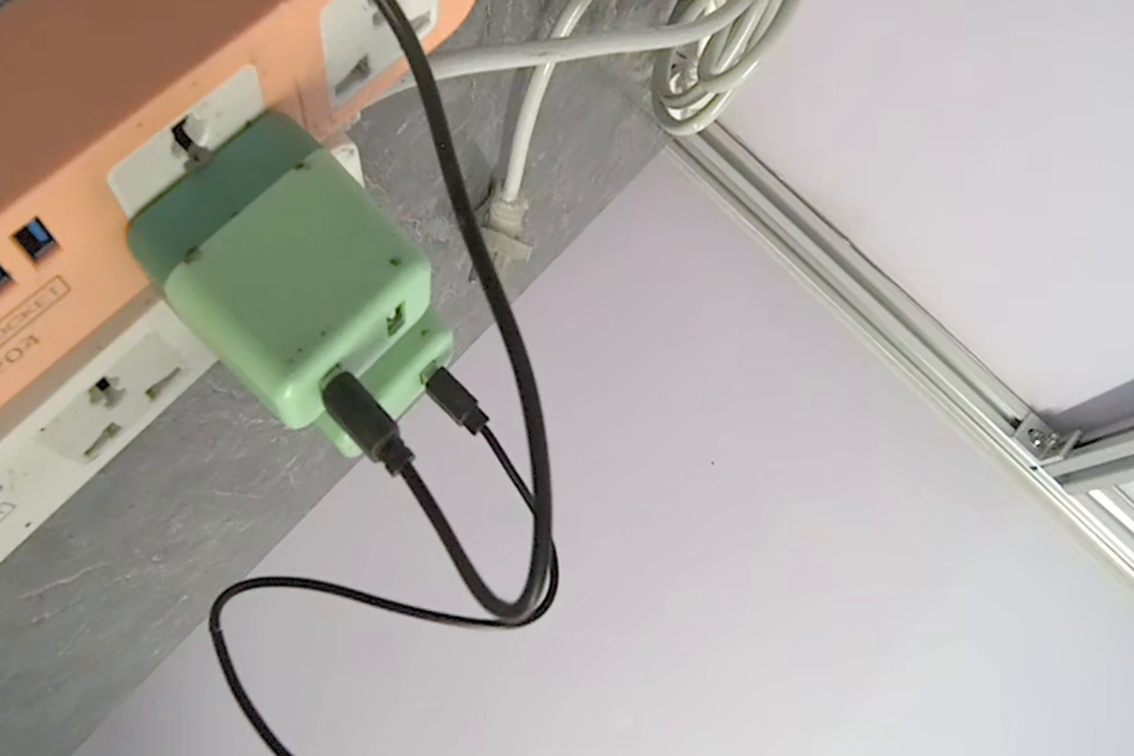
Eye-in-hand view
Let's figure out how wide the green adapter at 275,259 is.
1) 0.040 meters
2) 0.018 meters
Answer: 1
Estimate the camera's range to the green adapter at 275,259.
1) 0.177 meters
2) 0.110 meters
Answer: 1
